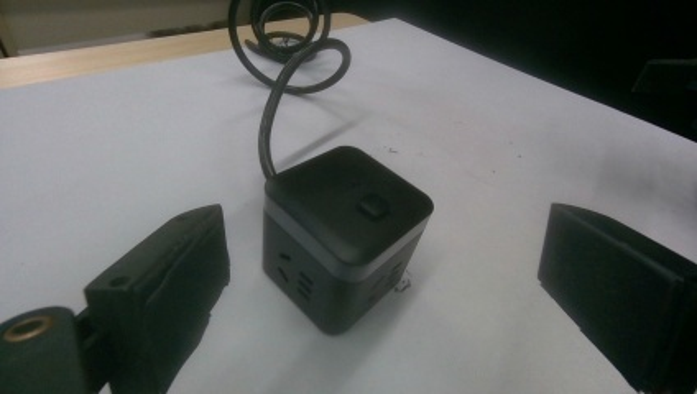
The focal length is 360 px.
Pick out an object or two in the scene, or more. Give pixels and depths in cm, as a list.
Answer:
- power cube (346, 235): 13.9 cm

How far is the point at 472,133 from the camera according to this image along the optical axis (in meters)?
0.34

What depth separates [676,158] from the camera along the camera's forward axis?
0.39 m

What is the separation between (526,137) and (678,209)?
139mm

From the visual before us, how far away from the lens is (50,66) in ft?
1.09

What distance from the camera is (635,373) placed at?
66 millimetres

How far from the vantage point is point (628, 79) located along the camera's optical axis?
0.52 m

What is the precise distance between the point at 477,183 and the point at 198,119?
0.23 metres

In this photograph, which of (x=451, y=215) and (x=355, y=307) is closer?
(x=355, y=307)

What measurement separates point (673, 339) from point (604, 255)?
0.71 inches

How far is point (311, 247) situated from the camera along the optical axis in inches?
5.57

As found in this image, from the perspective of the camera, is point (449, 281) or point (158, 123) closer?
point (449, 281)

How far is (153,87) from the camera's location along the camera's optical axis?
0.30m

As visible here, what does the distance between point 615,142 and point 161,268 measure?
0.47 metres

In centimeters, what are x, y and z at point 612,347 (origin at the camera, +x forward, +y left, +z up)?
(7.1, -5.3, -3.0)

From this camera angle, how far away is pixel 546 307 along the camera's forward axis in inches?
8.05

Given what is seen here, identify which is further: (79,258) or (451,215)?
(451,215)

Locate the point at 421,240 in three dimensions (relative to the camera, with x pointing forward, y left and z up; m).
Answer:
(0.226, -0.046, -0.027)
